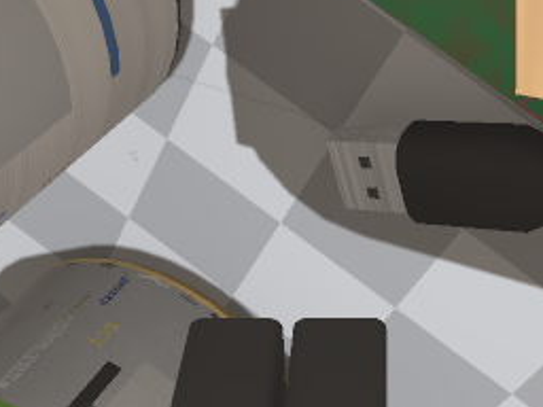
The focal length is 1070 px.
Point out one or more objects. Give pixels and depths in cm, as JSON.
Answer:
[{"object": "plug", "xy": [457, 172], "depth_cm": 14.1}]

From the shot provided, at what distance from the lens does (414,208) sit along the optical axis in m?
0.148

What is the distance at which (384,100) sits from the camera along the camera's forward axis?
15.3 centimetres

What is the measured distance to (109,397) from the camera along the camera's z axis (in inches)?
7.02

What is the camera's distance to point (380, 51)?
0.148m

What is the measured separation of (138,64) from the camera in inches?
6.00

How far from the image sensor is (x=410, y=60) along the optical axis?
147 millimetres

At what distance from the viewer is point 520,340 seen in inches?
6.61

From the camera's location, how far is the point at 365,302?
0.181 metres
